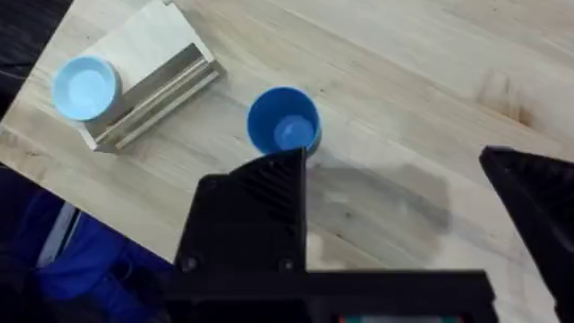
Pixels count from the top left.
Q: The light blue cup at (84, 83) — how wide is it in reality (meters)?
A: About 0.08 meters, judging by the image.
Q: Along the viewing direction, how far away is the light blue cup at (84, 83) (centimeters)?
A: It's roughly 46 centimeters from the lens.
